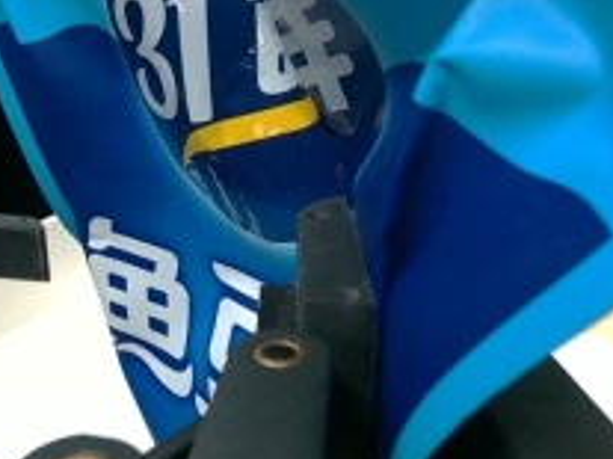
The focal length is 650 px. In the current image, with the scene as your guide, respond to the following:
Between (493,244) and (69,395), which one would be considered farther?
(69,395)

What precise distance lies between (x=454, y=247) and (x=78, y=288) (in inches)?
21.50

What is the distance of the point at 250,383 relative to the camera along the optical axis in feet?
0.217

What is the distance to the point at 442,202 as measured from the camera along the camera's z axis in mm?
67

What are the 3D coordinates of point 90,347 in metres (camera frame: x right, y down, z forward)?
(-0.169, 0.092, 0.503)

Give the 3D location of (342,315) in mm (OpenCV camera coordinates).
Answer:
(4, 10, 77)

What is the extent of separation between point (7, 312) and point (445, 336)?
52.5 cm

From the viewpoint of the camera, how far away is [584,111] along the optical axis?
52mm

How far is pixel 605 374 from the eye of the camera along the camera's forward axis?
0.428 m

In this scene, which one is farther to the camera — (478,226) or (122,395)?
(122,395)

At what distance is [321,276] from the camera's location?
0.083 m

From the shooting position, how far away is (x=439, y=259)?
6.7 centimetres

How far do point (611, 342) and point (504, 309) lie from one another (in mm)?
446

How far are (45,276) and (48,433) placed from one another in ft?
0.722

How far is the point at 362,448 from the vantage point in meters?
0.082

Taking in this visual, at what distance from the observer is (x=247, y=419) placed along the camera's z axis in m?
0.061

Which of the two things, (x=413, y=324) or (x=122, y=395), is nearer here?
(x=413, y=324)

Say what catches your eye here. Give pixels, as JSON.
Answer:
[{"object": "blue foil", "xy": [265, 48]}]
